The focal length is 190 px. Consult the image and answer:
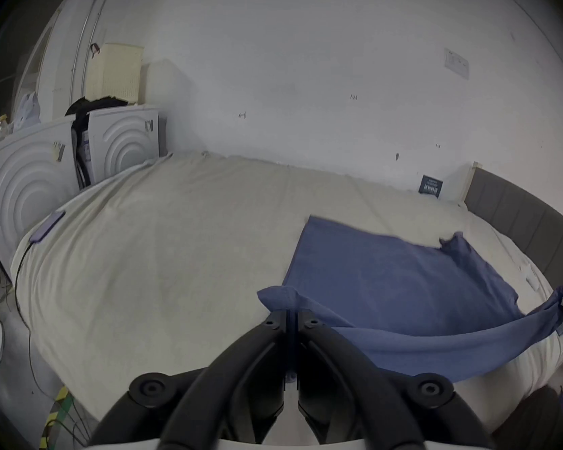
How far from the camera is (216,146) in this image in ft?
3.888

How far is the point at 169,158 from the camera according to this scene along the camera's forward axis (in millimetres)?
909

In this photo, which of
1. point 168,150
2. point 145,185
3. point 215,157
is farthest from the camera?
point 168,150

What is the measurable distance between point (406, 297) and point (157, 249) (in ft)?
1.552

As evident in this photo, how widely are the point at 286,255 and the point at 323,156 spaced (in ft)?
2.985

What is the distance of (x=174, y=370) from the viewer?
0.158 m

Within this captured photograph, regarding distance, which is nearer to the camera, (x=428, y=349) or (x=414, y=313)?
(x=428, y=349)

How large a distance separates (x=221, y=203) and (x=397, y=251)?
0.466m

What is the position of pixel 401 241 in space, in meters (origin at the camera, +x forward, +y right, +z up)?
(0.436, 0.310, -0.041)

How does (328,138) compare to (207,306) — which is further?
(328,138)

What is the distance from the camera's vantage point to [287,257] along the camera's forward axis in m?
0.354

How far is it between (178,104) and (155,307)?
140.7 centimetres

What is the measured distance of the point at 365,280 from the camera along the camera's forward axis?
12.45 inches

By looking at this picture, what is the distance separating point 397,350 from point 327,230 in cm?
30.2

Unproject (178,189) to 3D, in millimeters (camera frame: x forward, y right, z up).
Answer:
(556, -329, 113)

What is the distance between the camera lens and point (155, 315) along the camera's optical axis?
8.40 inches

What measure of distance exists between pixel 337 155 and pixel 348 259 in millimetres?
890

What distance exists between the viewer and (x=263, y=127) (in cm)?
107.7

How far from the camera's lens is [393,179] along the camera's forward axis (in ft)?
3.506

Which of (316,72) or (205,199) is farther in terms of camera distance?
(316,72)

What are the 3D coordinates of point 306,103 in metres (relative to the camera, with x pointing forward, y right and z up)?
(0.967, 0.137, 0.706)

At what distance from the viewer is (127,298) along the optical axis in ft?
0.726

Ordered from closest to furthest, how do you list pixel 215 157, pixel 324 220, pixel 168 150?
pixel 324 220 → pixel 215 157 → pixel 168 150
